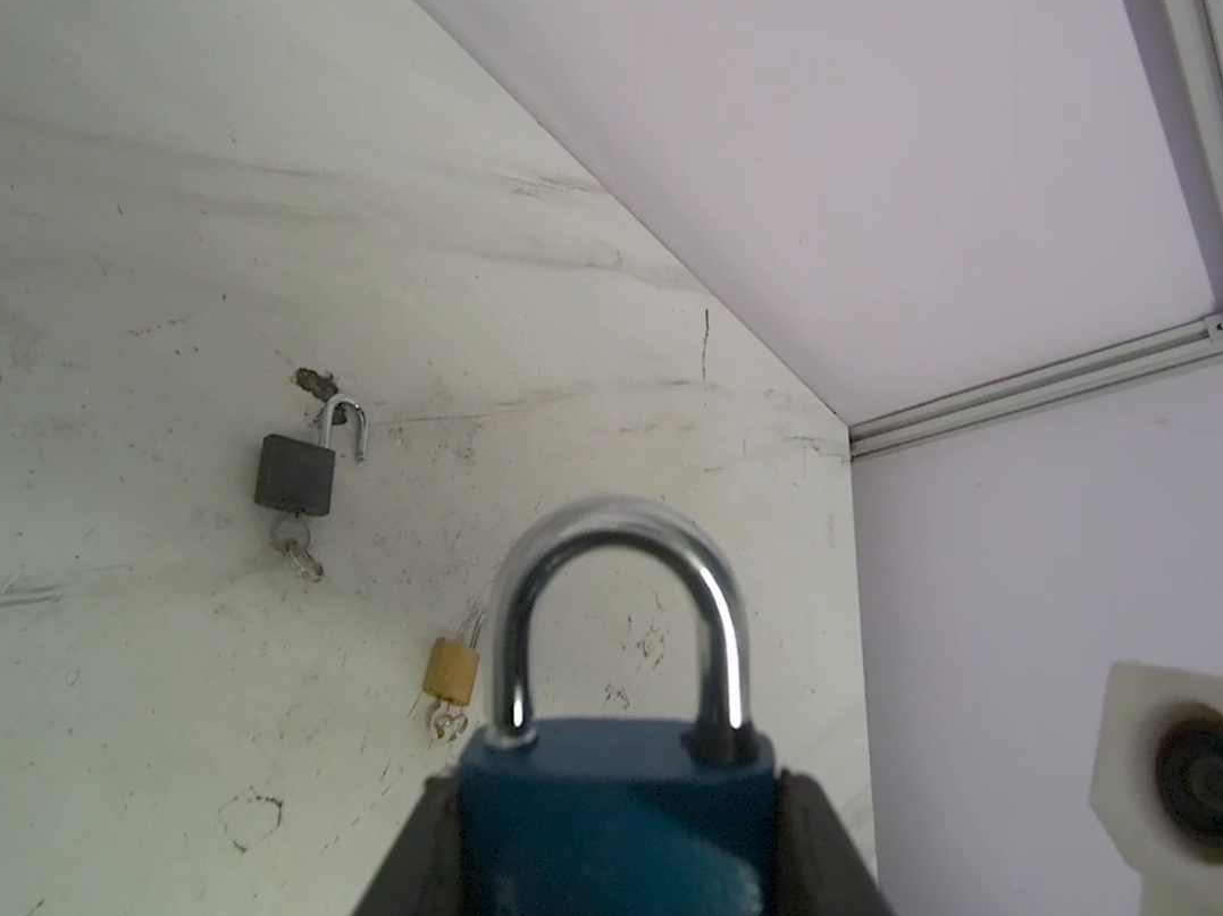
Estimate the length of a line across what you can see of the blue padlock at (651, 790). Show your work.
Physical size ~ 3.6 cm
Endpoints: (459, 790), (776, 790)
Size in pixels = 776 - 459 = 317 px
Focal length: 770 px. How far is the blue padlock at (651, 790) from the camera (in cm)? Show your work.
Distance from the camera = focal length * physical size / size in pixels = 770 * 3.6 / 317 = 8.7 cm
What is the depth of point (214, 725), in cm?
29.6
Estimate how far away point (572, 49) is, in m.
0.548
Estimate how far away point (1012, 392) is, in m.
0.801
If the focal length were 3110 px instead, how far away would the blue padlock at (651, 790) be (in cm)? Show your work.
Distance from the camera = focal length * physical size / size in pixels = 3110 * 3.6 / 317 = 35.3 cm
